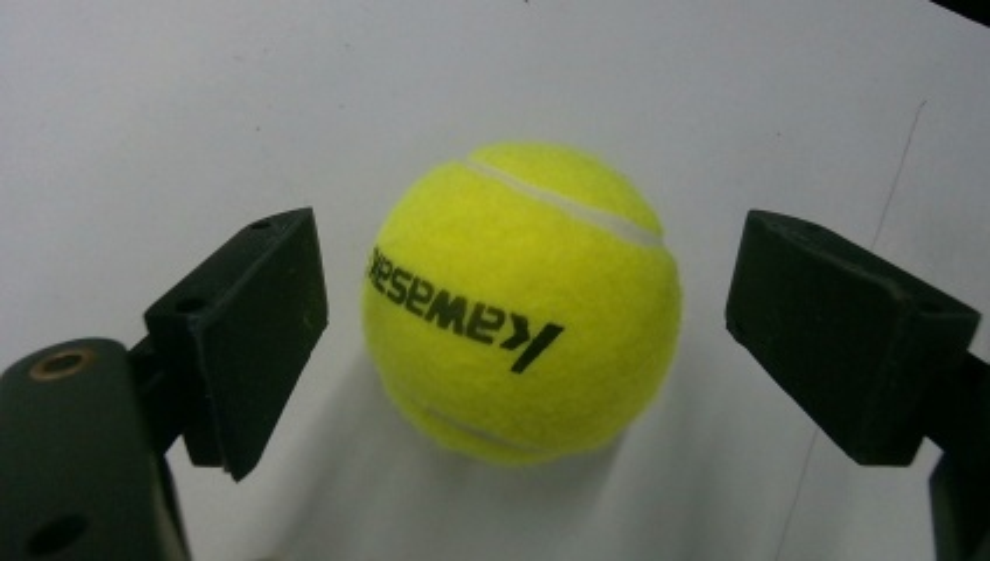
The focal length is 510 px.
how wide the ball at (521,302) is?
5.9 cm
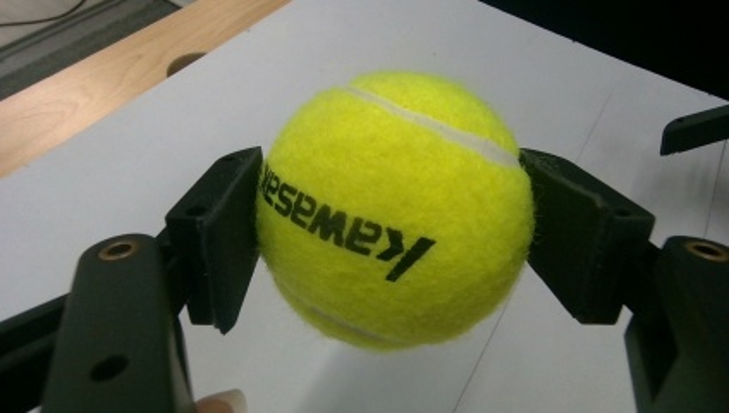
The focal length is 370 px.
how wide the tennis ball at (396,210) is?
6.7 cm
